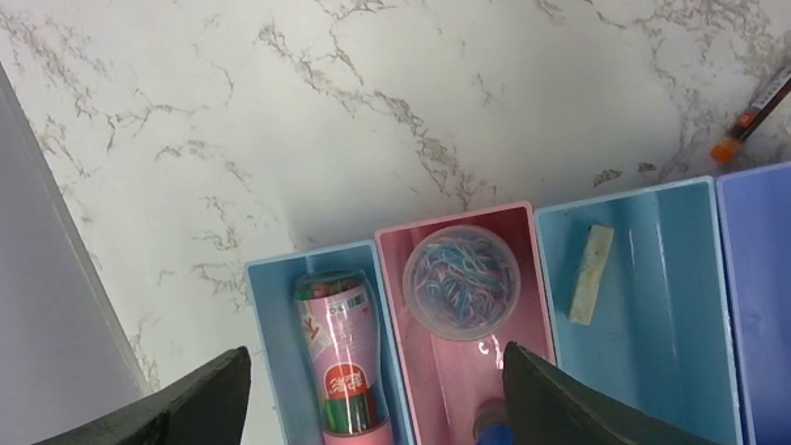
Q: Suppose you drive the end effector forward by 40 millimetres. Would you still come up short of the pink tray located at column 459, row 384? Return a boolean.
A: True
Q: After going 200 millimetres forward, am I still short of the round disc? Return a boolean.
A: False
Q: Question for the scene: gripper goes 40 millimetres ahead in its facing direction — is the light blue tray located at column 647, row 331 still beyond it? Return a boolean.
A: True
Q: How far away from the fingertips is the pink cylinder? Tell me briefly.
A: 151 millimetres from the fingertips.
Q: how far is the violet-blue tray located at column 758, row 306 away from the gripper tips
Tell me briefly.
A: I estimate 248 millimetres.
